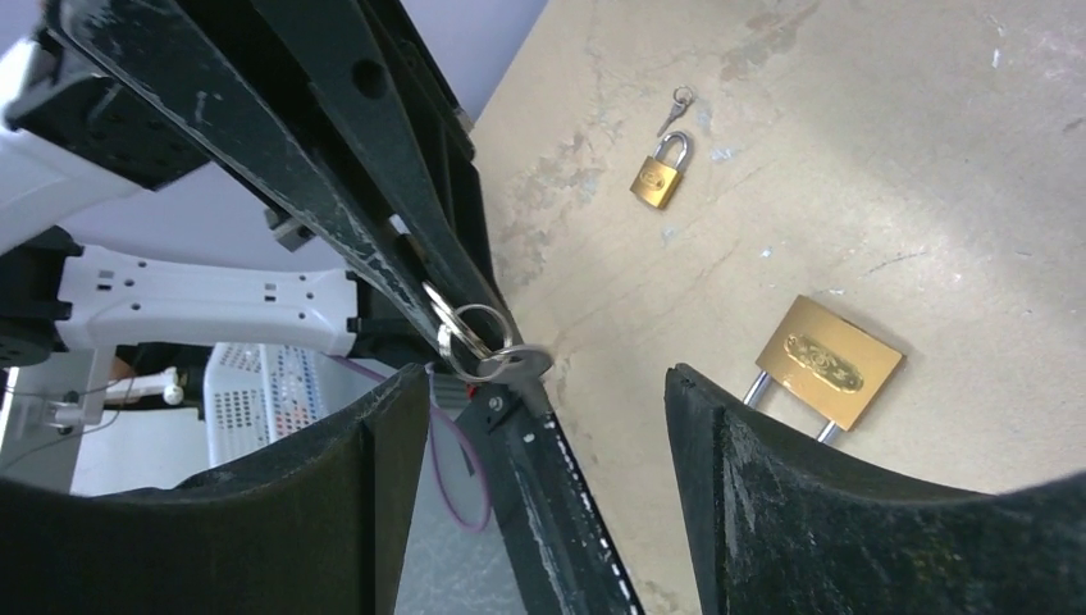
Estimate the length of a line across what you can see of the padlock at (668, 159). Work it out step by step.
Physical size ~ 5.9 cm
Edge pixels: (645, 201), (683, 133)
Apparent size = sqrt((683 - 645)**2 + (201 - 133)**2) = 78 px
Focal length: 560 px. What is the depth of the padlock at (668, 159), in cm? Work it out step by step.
Depth = focal length * physical size / apparent size = 560 * 5.9 / 78 = 42.4 cm
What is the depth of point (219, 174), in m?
0.654
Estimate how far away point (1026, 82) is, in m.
0.273
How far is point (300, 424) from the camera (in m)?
0.774
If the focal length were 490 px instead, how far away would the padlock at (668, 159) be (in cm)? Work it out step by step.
Depth = focal length * physical size / apparent size = 490 * 5.9 / 78 = 37.1 cm
